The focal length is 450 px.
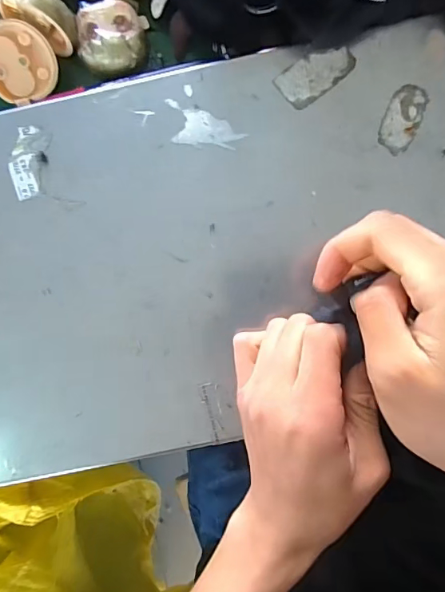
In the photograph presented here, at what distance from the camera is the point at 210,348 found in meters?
0.291

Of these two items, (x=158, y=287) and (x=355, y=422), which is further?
(x=158, y=287)

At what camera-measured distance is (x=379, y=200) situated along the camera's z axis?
0.284 meters

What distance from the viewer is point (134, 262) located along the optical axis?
11.63 inches

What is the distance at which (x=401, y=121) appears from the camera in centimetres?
28.2

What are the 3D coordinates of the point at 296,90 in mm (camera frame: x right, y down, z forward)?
(47, -131, 284)

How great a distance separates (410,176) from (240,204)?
0.355ft

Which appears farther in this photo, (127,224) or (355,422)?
(127,224)

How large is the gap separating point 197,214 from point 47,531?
1.424 ft

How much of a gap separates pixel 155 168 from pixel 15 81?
0.119m

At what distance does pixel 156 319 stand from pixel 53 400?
0.087m

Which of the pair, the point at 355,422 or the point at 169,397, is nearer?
the point at 355,422

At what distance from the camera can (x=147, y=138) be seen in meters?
0.286

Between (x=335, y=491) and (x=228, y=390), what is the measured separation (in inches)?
3.58

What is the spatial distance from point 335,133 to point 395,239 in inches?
4.56

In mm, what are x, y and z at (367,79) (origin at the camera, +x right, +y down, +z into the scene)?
(91, -136, 281)

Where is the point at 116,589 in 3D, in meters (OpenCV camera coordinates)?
(-0.169, 0.466, 0.718)

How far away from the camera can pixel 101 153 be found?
0.290 meters

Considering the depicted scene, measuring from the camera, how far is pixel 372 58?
11.05 inches

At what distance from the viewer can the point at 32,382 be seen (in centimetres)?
29.7

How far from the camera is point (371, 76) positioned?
0.281 m
